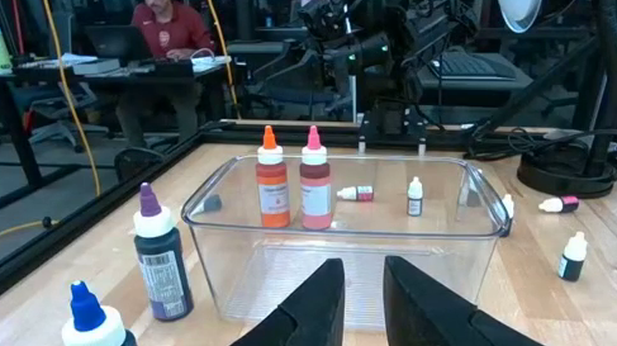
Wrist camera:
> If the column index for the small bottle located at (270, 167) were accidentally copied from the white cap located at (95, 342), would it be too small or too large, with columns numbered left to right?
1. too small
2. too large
1
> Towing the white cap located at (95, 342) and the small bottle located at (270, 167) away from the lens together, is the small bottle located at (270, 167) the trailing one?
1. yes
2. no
2
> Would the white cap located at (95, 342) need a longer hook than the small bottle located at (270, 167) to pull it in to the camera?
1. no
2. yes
1
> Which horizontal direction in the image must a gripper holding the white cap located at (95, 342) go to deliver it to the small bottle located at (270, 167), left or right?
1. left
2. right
2
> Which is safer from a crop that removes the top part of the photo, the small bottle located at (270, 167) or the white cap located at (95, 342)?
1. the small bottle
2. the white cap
2
